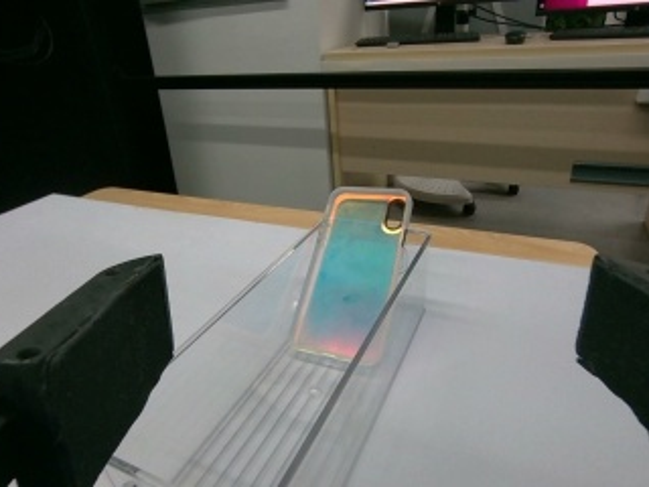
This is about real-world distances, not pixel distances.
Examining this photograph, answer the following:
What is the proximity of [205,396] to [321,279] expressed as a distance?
0.131m

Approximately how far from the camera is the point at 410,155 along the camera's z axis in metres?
1.515

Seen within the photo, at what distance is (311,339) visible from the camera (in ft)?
1.134

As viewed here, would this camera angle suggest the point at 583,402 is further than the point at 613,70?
No

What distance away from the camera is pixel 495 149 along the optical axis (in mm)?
1383

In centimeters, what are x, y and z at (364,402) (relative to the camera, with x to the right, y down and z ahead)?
(2.2, 8.9, 24.6)

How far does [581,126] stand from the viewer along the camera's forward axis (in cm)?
124.6

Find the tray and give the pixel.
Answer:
[311, 404]

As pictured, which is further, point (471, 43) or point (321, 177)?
point (321, 177)

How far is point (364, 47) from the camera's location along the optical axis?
1.534m

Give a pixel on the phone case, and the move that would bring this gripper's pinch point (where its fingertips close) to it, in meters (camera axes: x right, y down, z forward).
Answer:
(351, 279), offset (0.011, 0.022, 0.239)

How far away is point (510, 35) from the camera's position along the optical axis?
1302 mm

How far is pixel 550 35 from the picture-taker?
134.1cm

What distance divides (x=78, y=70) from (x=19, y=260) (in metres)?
1.220

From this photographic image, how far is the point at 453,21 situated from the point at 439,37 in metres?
0.255

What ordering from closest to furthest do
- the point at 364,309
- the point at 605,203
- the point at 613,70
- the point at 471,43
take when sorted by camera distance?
the point at 364,309
the point at 613,70
the point at 471,43
the point at 605,203

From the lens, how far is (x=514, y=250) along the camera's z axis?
49.6 centimetres

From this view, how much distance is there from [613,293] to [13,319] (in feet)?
1.585

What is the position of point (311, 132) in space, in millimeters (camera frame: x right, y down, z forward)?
(-47, -402, 1604)
